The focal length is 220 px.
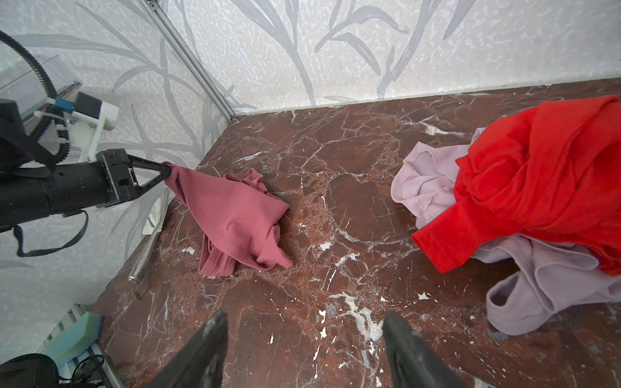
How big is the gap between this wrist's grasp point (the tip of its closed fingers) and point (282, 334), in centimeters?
27.8

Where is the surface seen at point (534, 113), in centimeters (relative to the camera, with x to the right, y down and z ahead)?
(28.0, -9.2, 26.3)

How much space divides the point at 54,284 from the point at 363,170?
0.806 meters

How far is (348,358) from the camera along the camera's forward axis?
280mm

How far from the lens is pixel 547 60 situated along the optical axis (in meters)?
0.382

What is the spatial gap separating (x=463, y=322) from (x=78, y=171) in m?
0.507

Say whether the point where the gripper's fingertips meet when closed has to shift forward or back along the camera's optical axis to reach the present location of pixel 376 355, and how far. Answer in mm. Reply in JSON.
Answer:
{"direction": "forward", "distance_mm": 177}

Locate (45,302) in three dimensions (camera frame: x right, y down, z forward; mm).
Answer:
(-645, 252, 547)

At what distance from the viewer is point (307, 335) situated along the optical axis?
315 mm

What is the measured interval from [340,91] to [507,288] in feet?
1.743

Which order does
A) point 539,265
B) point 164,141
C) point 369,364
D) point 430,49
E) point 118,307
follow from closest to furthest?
1. point 539,265
2. point 369,364
3. point 430,49
4. point 118,307
5. point 164,141

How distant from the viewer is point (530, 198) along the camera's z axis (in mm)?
216

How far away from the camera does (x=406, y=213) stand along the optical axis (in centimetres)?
35.4

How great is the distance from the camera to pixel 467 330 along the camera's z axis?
0.818ft

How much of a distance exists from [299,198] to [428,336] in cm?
30.0

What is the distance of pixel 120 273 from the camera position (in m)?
0.583

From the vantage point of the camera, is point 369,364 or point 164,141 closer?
point 369,364

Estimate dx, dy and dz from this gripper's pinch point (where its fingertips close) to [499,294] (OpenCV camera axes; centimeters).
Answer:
(21.0, 4.8, 13.6)

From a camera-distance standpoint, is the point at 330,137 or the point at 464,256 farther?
the point at 330,137

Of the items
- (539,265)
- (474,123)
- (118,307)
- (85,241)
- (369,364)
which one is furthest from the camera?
(85,241)

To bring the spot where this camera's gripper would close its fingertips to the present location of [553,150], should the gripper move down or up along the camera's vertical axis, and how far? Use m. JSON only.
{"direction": "up", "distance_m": 0.092}

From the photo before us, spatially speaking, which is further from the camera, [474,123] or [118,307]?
[118,307]

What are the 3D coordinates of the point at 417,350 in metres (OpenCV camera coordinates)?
(0.036, 0.046, 0.068)

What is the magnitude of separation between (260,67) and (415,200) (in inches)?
22.83

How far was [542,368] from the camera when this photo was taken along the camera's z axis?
21.3cm

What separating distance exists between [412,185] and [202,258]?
429 millimetres

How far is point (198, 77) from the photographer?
0.771 metres
